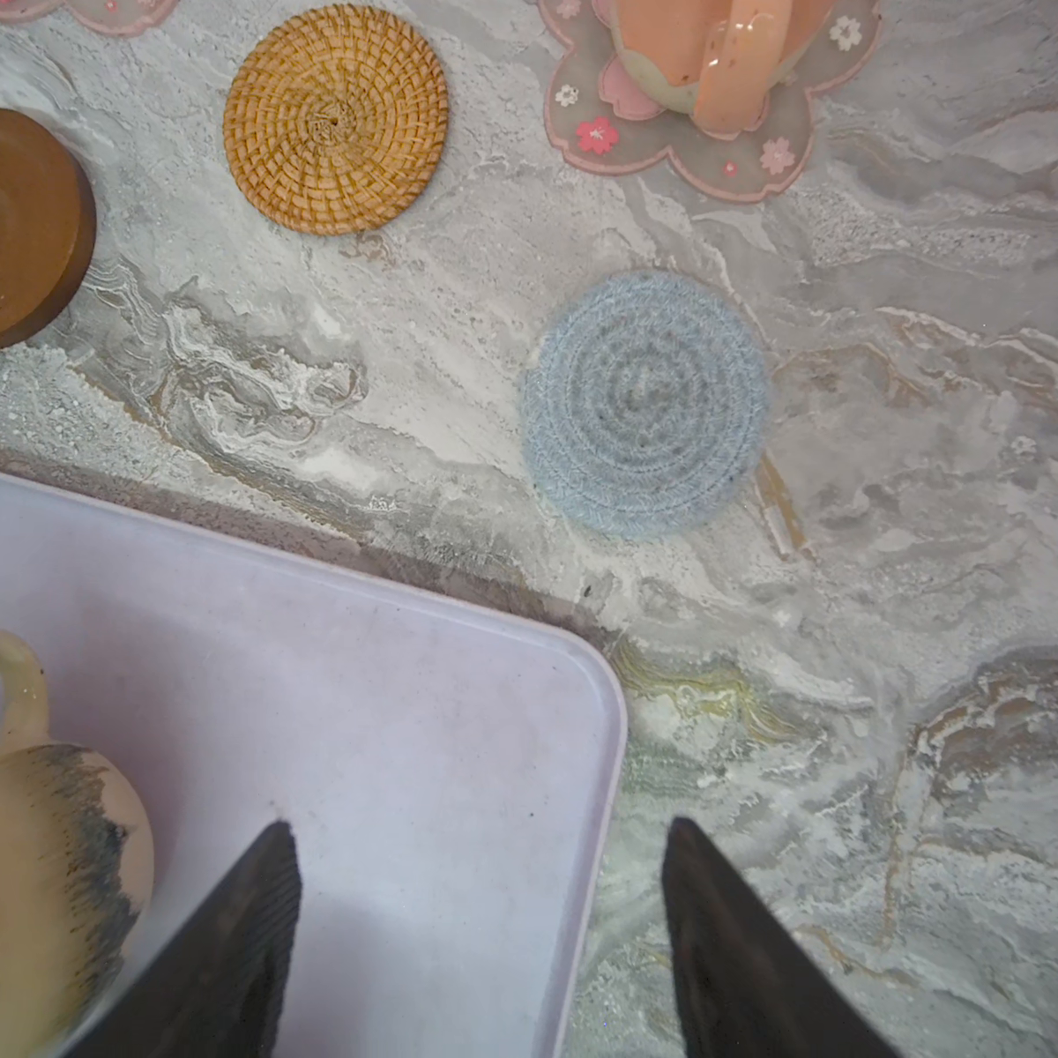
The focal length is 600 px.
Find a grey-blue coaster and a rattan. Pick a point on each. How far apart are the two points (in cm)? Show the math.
Grey-blue coaster: at (644, 387), depth ≈ 25.4 cm
Rattan: at (339, 93), depth ≈ 28.0 cm
Gap across the image ≈ 19.1 cm
Depth gap = 28.0 − 25.4 = 2.6 cm
Straight-line distance = √(gap across the image² + depth gap²) = √(19.1² + 2.6²) = 19.3 cm
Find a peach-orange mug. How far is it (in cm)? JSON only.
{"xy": [709, 53], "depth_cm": 20.6}
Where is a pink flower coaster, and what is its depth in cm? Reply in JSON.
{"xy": [614, 130], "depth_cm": 27.1}
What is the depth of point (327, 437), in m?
0.268
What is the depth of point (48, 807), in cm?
19.4
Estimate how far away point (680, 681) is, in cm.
24.6
